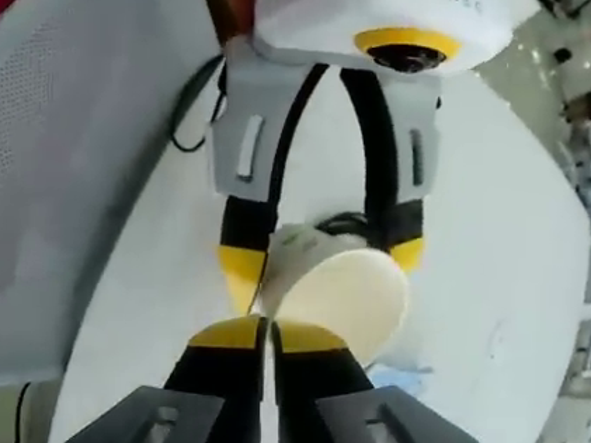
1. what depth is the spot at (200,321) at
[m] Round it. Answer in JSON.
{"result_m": 0.28}
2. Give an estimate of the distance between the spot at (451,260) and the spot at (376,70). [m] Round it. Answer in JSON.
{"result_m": 0.36}
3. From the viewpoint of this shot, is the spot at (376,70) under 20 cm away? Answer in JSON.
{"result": true}
